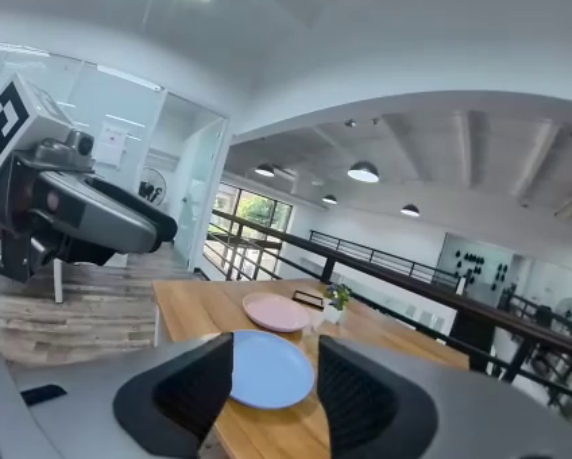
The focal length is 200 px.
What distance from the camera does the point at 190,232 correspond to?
2.951 m

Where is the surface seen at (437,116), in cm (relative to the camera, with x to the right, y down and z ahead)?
(272.2, -203.3, 296.2)

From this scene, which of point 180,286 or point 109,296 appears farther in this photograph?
point 109,296

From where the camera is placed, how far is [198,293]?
703mm

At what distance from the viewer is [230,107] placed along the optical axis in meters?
2.636

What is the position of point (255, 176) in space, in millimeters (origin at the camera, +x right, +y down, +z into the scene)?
(-913, -1630, 6075)

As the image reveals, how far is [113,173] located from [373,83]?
2.779 m

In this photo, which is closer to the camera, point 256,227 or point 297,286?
point 297,286

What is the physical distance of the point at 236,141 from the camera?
300.8cm

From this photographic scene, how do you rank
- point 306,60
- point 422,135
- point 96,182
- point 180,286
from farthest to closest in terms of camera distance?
point 422,135, point 306,60, point 180,286, point 96,182

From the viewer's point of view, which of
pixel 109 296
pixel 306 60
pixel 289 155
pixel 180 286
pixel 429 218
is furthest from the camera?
pixel 289 155

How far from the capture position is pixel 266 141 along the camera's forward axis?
228.84 inches

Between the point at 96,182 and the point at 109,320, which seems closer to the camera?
the point at 96,182

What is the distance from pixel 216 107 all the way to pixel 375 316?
2998mm

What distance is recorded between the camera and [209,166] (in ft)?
9.160

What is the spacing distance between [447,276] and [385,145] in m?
3.994

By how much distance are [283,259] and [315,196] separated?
209.95 inches

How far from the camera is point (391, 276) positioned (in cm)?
110.0

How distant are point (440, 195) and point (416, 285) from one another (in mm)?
5607

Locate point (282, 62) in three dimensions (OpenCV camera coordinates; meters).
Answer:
(-0.021, -2.226, 2.314)

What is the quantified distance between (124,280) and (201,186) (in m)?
1.688

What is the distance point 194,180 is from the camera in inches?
125.64

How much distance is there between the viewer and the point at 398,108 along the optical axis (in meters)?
1.301
